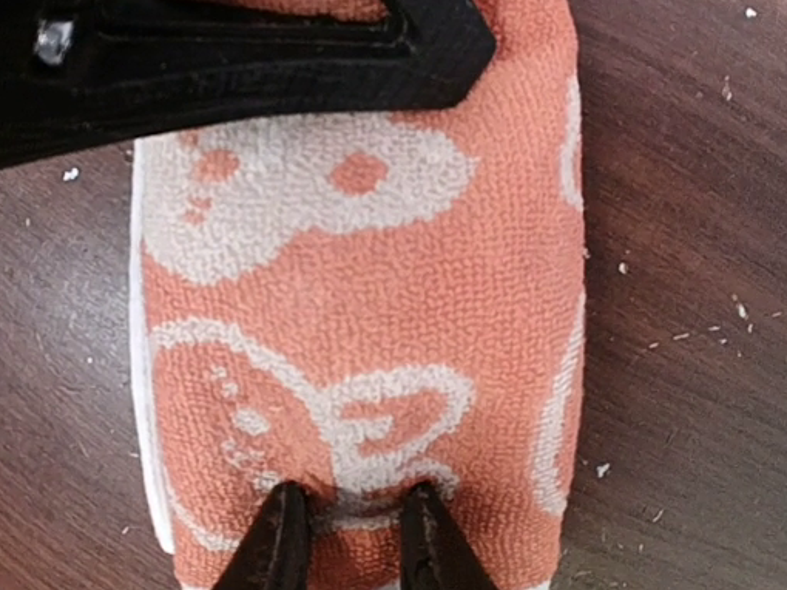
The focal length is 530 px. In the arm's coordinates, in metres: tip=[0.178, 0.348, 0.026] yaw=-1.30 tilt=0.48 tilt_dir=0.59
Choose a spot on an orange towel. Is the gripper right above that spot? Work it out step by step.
Orange towel: pixel (358, 283)
Spot straight below the gripper: (352, 506)
Gap right in the picture: about 0.004 m
Gap up in the picture: about 0.046 m
Picture right, in the arm's axes = (cos(yaw), sin(yaw)) = (cos(-1.30), sin(-1.30)) = (0.267, -0.964)
Picture up, in the arm's axes = (-sin(yaw), cos(yaw)) = (0.964, 0.267)
Move = gap right * picture right + gap up * picture up = 0.004 * (0.267, -0.964) + 0.046 * (0.964, 0.267) = (0.045, 0.008) m
New position = tip + move = (0.178, 0.348) + (0.045, 0.008) = (0.223, 0.356) m
Length of the move = sqrt(0.045^2 + 0.008^2) = 0.046 m
Lined up (within 0.02 m)? 0.046 >= 0.02, so no
